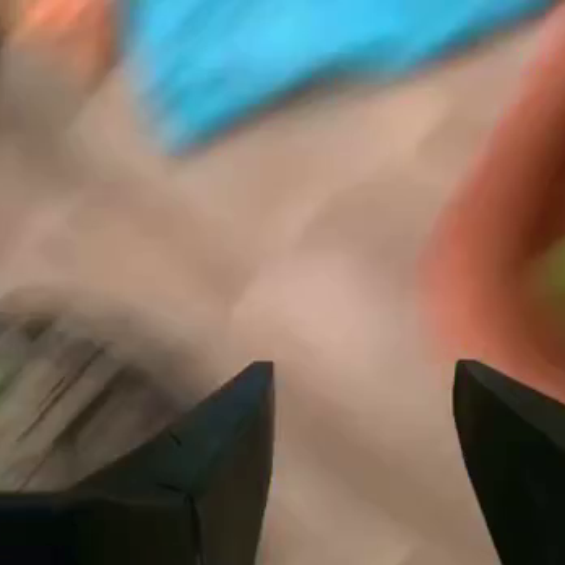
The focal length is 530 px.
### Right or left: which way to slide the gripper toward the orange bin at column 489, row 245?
right

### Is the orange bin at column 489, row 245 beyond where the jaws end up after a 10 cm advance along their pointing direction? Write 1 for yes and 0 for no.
1

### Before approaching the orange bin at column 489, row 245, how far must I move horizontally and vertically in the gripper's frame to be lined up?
8.9 cm to the right, then 2.9 cm down

